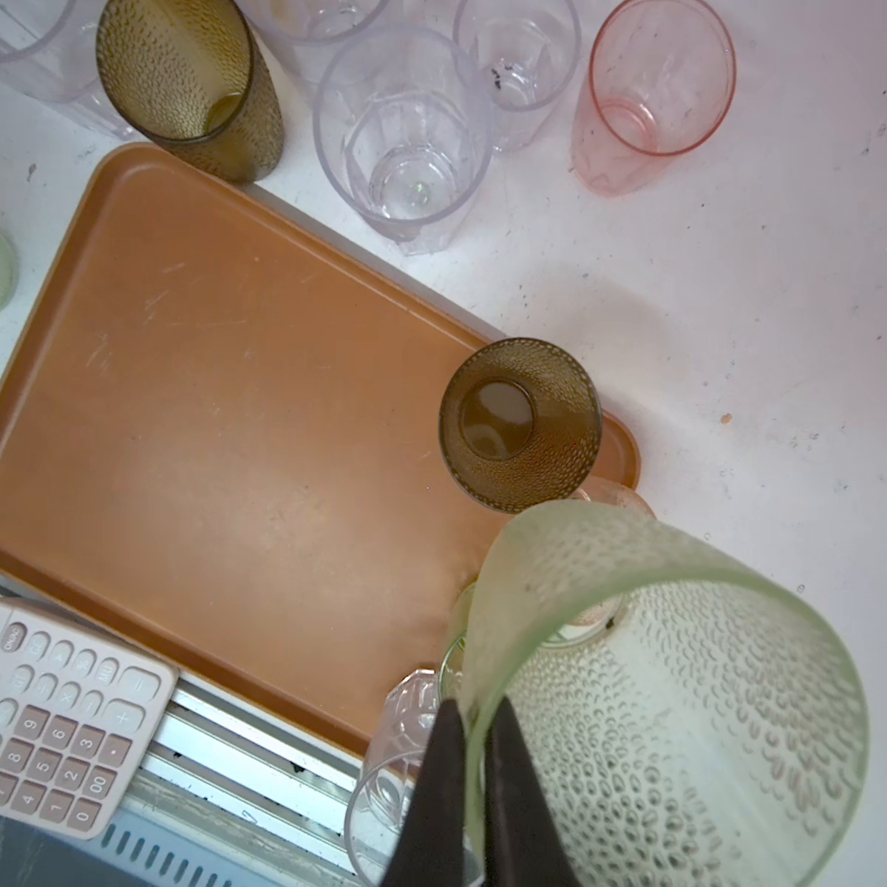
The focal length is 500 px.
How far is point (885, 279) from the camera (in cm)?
33.3
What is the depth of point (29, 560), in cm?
32.3
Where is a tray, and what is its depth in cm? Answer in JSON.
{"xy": [203, 478], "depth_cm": 32.3}
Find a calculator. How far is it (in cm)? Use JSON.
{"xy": [11, 709], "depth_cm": 30.7}
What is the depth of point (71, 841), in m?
0.339
